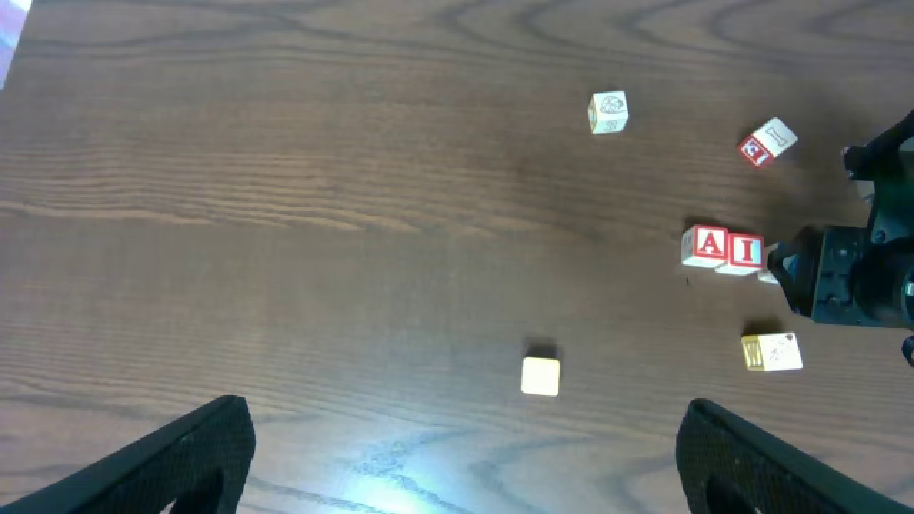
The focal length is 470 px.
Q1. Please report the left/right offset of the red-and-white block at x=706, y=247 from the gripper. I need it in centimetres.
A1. 21.5 centimetres right, approximately.

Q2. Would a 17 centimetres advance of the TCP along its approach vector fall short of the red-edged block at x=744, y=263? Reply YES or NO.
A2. YES.

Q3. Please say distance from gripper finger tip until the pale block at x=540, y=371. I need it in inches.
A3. 12.3 inches from the fingertips.

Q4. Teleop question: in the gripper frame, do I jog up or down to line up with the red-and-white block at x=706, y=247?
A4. Shift down.

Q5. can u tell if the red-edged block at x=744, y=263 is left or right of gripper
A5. Right, no doubt.

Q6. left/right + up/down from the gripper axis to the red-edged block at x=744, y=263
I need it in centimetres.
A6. The gripper should go 24.7 centimetres right and 10.8 centimetres down.

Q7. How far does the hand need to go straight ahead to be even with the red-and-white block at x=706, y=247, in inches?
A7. 11.7 inches more.

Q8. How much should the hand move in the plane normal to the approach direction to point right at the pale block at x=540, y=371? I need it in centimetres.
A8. The sideways and vertical offset from the gripper's axis to the pale block at x=540, y=371 is 6.8 centimetres right and 18.8 centimetres down.

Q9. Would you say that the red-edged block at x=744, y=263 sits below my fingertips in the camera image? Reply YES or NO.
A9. NO.

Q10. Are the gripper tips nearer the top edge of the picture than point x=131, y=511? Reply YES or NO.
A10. YES.

